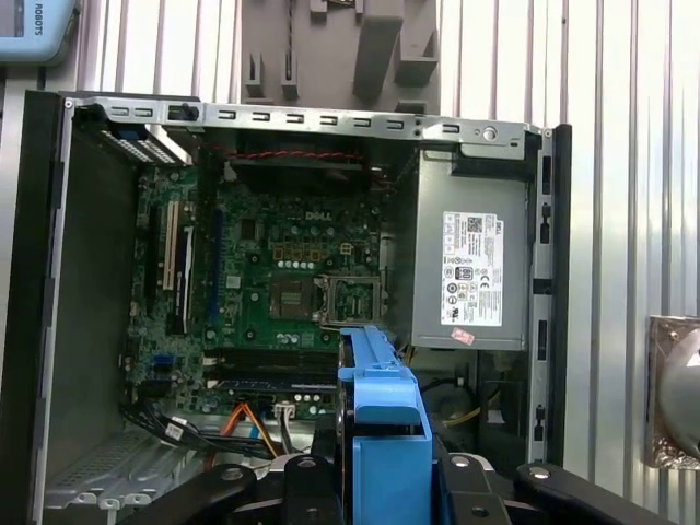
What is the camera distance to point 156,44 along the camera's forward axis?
1.503ft

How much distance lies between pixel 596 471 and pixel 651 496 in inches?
2.61

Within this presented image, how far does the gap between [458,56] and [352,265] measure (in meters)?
0.26

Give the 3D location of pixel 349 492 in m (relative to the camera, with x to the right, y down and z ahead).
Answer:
(0.001, 0.060, 0.116)

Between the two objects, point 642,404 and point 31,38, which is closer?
point 31,38

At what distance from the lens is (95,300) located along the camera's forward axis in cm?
34.6

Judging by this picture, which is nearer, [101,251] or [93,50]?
[101,251]

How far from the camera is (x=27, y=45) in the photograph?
1.362 feet

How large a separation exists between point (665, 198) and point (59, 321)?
0.59 metres

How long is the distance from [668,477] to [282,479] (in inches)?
21.03

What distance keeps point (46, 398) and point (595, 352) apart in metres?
0.49

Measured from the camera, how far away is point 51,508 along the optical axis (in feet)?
0.91

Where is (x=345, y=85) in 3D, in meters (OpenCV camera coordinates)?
(-0.002, -0.191, 0.456)

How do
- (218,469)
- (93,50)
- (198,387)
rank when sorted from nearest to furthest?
1. (218,469)
2. (198,387)
3. (93,50)

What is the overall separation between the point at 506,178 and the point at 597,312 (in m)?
0.25

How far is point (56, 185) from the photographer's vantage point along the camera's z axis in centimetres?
27.6

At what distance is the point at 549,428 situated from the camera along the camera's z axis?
0.28 meters

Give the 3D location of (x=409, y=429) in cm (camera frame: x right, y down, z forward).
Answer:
(1.7, 4.5, 12.0)

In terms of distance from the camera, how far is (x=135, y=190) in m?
0.43

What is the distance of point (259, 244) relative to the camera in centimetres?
43.1

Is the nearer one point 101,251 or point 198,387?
point 101,251

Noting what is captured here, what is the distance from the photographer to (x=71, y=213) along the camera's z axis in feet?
0.95

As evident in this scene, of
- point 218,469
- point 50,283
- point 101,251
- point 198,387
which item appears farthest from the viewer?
point 198,387
